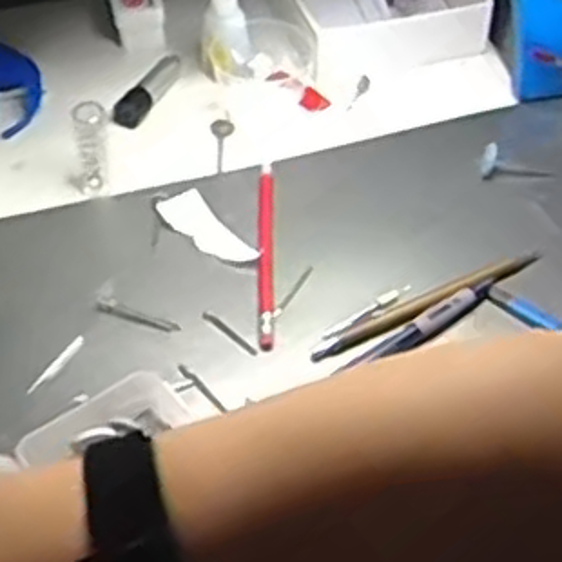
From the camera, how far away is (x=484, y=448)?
29.6cm

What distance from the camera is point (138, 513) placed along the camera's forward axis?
29.7 centimetres

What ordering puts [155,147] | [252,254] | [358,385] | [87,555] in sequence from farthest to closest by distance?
[155,147]
[252,254]
[358,385]
[87,555]

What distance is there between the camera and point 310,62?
0.72 metres

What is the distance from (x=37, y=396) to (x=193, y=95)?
0.829ft

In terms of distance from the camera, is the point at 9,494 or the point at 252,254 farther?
the point at 252,254

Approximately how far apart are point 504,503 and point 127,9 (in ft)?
1.73

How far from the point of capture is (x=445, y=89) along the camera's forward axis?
2.418ft

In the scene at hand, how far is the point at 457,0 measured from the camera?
0.77 meters

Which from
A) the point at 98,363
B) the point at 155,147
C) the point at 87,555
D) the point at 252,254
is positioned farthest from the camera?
the point at 155,147

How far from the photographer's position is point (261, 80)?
72.0cm

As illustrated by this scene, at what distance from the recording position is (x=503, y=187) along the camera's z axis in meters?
0.65

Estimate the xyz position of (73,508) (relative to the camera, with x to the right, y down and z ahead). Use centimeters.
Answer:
(-5.8, 6.3, 30.0)

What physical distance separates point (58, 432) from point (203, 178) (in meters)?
0.20

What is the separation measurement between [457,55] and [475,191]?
0.455 feet

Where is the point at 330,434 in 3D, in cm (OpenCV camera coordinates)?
(1.4, 4.4, 31.0)

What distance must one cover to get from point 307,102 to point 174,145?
0.09m

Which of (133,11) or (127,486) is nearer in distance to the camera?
(127,486)

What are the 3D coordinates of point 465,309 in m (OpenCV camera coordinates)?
(0.098, 0.015, 0.570)

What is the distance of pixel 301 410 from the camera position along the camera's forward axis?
0.32 metres

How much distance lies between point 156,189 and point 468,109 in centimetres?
22.9

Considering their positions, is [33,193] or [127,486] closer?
[127,486]

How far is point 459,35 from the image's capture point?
0.74 metres
